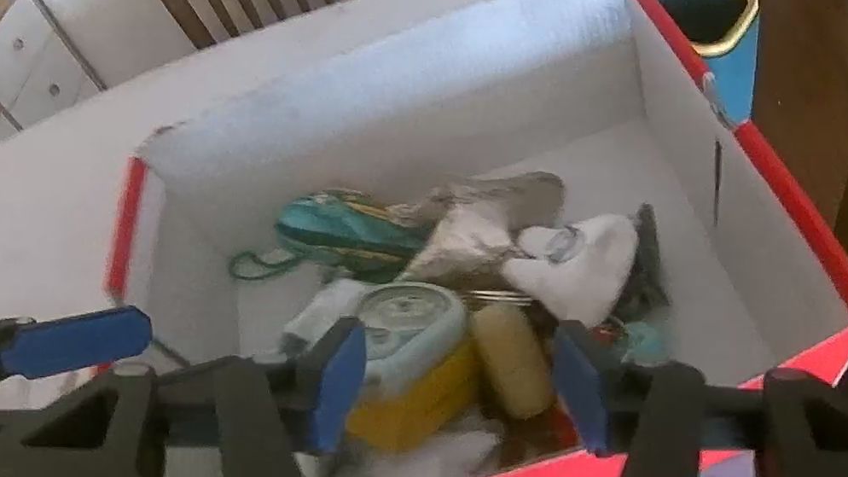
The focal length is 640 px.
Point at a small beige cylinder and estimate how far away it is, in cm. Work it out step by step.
Location: (508, 344)
Edge pixels: (492, 305), (535, 415)
Span in pixels = √((535 − 492)² + (415 − 305)²) = 118 px
Physical span ≈ 5.0 cm
Depth = focal length × physical span ÷ span in pixels = 640 × 5.0 ÷ 118 = 27.1 cm
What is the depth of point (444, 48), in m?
0.31
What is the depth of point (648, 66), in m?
0.31
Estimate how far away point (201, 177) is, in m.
0.33
